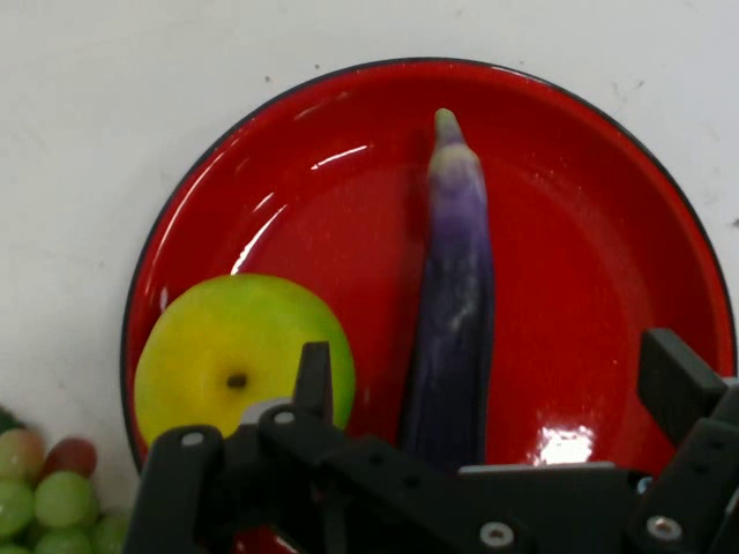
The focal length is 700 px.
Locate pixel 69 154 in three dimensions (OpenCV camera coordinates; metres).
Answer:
(-0.149, -0.061, 0.349)

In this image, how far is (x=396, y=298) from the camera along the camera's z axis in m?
0.318

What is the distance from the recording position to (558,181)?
316 mm

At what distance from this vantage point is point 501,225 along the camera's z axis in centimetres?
32.1

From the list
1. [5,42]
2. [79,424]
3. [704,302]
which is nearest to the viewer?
[704,302]

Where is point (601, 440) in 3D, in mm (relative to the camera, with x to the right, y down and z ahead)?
(97, 69, 295)

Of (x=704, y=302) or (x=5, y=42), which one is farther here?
(x=5, y=42)

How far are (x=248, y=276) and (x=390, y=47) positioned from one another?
0.151 m

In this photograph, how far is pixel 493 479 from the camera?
0.115m

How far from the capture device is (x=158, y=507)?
0.108 meters

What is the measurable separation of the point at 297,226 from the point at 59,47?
161 mm

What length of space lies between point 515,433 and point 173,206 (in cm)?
17.3

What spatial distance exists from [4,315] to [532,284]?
0.247 metres

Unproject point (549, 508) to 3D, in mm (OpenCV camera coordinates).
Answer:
(27, 35, 107)

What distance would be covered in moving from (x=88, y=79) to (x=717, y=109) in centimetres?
31.1

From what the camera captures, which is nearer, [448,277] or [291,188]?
[448,277]

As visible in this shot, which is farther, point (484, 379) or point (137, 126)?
point (137, 126)

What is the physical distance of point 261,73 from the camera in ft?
1.154

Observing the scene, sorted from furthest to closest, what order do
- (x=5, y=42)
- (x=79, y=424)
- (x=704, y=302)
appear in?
1. (x=5, y=42)
2. (x=79, y=424)
3. (x=704, y=302)

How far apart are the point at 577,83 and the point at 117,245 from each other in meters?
0.237

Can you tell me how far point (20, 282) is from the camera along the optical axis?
0.336 m

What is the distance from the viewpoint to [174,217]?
291mm

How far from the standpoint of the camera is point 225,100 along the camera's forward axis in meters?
0.350
